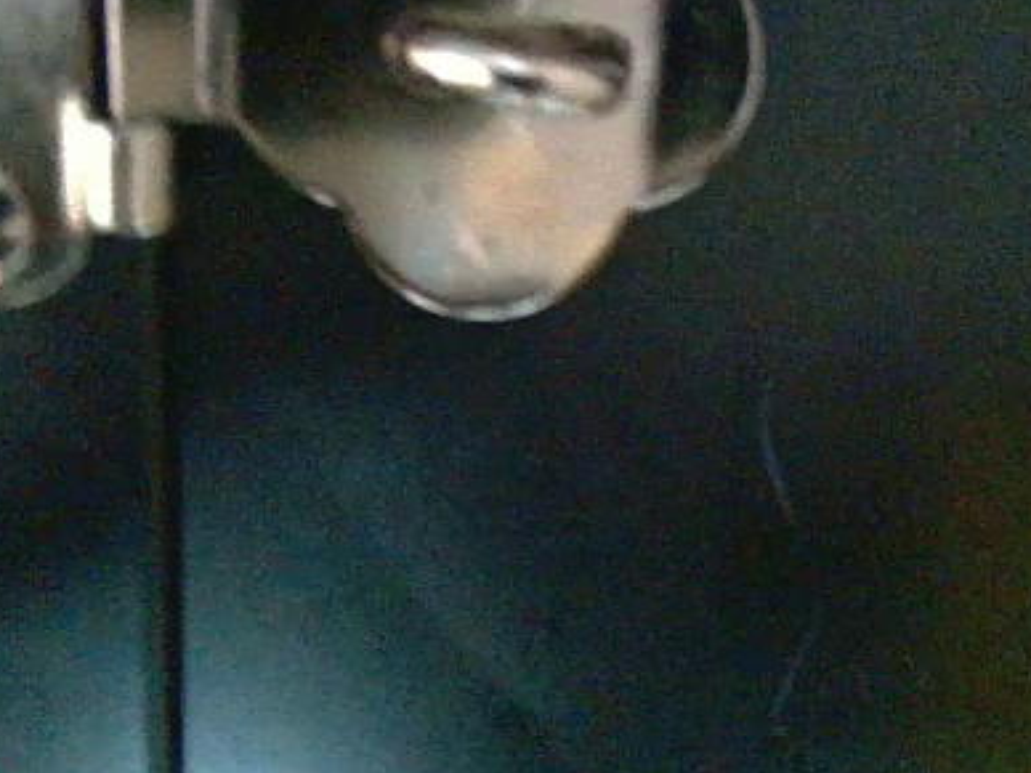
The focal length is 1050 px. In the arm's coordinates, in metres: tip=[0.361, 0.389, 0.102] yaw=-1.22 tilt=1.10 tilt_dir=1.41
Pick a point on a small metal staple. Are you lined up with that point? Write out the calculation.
Small metal staple: at (511, 65)
Spot straight below the gripper: (581, 708)
Gap right in the image ≈ 0.030 m, ignoring height (the point only appears left of the landing spot because of the viewpoint)
Gap up in the image ≈ 0.049 m
Image right, in the arm's axes = (cos(yaw), sin(yaw)) = (cos(-1.22), sin(-1.22)) = (0.344, -0.939)
Image up, in the arm's axes = (-sin(yaw), cos(yaw)) = (0.939, 0.344)
Move = gap right × image right + gap up × image up = 0.030 × (0.344, -0.939) + 0.049 × (0.939, 0.344) = (0.056, -0.011) m
Target = tip + move = (0.361, 0.389) + (0.056, -0.011) = (0.417, 0.378) m
Distance to move = √(0.056² + (-0.011)²) = 0.057 m
Lined up (within 0.02 m)? 0.057 ≥ 0.02, so no
